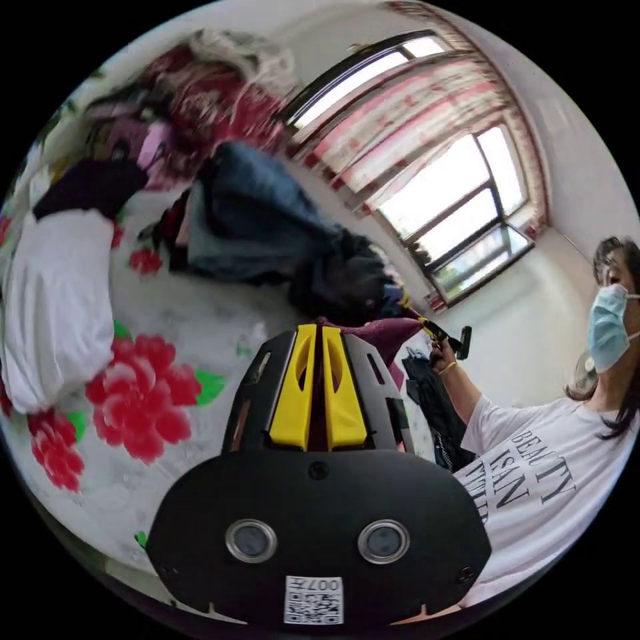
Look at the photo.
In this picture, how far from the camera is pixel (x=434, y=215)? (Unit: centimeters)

188.5

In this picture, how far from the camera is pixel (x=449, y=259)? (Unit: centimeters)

228.4

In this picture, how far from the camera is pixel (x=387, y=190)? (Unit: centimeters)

136.8

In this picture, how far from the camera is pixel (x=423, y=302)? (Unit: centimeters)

255.7

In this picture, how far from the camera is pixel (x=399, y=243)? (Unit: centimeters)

200.5

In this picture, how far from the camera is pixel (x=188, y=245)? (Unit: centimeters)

34.8

